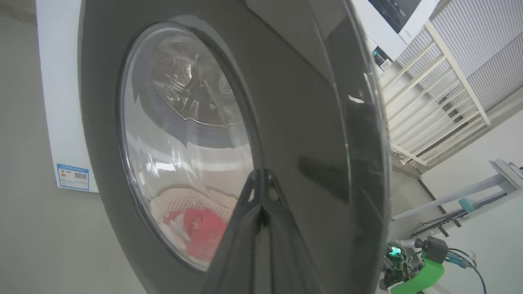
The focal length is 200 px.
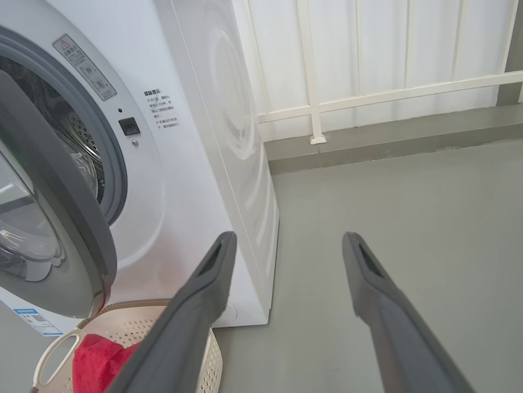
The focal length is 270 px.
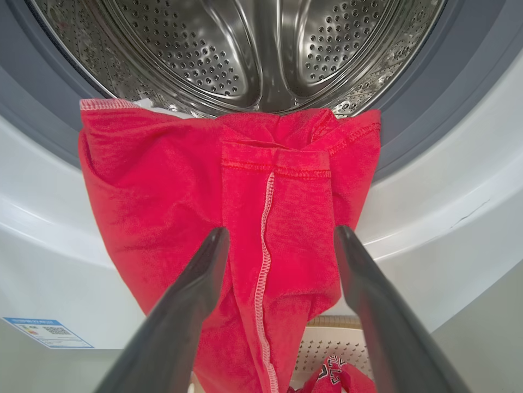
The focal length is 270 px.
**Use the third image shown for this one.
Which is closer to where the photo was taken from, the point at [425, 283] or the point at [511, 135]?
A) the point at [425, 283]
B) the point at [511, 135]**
B

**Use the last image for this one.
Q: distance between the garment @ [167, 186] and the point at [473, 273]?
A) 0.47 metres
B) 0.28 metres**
B

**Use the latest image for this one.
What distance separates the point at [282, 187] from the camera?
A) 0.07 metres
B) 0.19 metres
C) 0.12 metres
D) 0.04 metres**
B

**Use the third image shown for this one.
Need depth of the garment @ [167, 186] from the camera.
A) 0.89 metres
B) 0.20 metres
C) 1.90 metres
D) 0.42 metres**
B

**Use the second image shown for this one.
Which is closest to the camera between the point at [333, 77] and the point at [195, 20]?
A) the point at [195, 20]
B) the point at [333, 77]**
A

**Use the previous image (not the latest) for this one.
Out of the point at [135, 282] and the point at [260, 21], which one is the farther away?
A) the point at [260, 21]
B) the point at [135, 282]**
A

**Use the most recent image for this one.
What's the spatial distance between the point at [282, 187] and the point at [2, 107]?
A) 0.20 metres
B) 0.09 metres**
A

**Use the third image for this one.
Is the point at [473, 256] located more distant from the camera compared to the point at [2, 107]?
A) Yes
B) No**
A

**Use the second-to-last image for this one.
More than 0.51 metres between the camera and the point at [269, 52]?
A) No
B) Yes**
B

